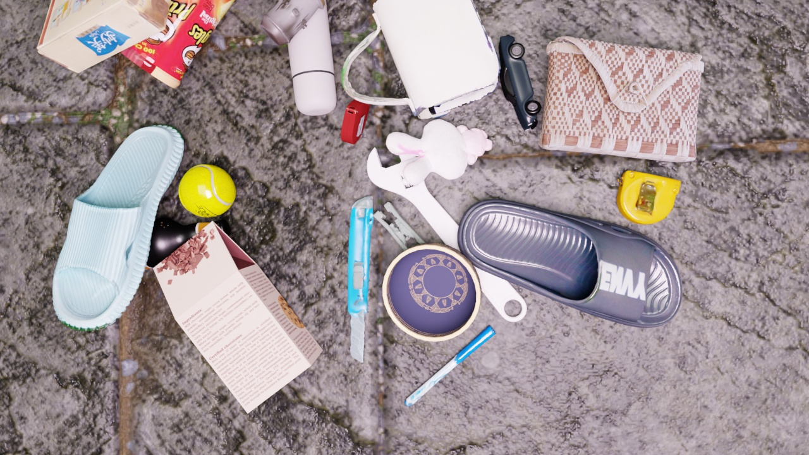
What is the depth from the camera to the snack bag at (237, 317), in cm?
69.8
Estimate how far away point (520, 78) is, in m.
0.666
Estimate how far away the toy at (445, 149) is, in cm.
68.9
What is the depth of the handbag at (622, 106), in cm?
65.0
